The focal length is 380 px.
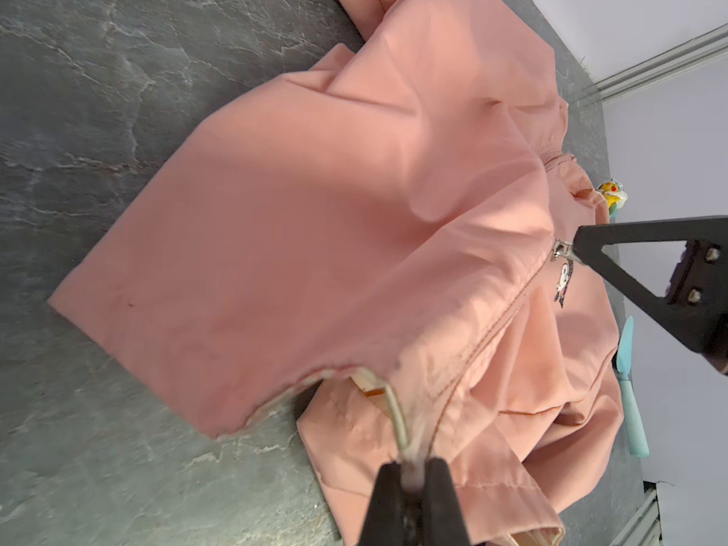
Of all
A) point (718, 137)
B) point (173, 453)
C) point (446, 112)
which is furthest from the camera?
point (718, 137)

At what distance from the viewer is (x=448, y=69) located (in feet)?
0.88

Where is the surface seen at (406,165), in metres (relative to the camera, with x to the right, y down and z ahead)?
(0.028, -0.062, 0.233)

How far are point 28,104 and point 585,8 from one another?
72.0 centimetres

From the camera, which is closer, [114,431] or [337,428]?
[114,431]

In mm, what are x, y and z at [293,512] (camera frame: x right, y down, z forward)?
(-36, 119, 211)

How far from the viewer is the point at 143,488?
0.17 m

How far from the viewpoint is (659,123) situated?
0.66 meters

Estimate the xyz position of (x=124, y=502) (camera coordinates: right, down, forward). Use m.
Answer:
(-0.096, 0.087, 0.168)

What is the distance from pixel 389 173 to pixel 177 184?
0.11 m

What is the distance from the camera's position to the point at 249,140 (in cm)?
19.6

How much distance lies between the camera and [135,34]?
191 mm

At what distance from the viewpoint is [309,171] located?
0.21m

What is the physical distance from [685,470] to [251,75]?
32.79 inches

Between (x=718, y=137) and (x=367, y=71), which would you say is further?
(x=718, y=137)

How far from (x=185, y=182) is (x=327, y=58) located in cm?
12.5

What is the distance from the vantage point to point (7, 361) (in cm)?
15.2

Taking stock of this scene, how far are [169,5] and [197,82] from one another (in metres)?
0.04

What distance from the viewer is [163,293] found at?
0.17 m

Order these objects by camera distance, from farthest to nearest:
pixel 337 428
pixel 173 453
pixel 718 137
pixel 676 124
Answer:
pixel 676 124 → pixel 718 137 → pixel 337 428 → pixel 173 453

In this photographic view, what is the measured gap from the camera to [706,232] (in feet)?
0.56

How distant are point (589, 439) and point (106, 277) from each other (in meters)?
0.36

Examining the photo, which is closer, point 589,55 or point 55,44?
point 55,44
